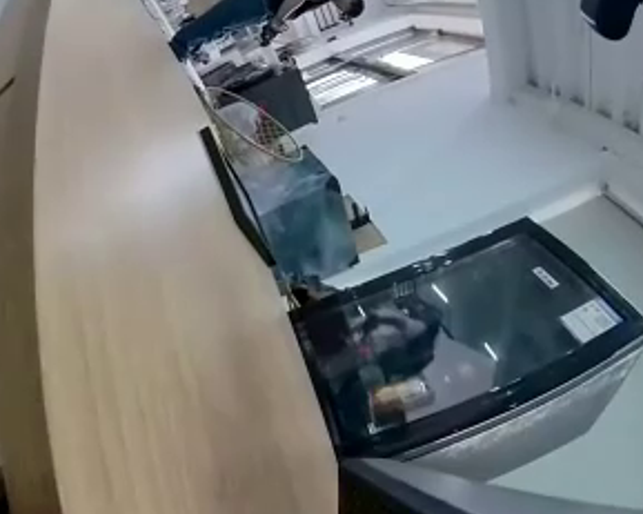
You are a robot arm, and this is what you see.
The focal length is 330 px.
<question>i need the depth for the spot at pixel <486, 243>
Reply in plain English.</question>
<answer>In this image, the depth of the spot at pixel <486, 243> is roughly 2.6ft.</answer>
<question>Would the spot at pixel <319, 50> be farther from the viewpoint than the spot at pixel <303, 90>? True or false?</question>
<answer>true</answer>
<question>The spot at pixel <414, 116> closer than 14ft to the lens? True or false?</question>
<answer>true</answer>
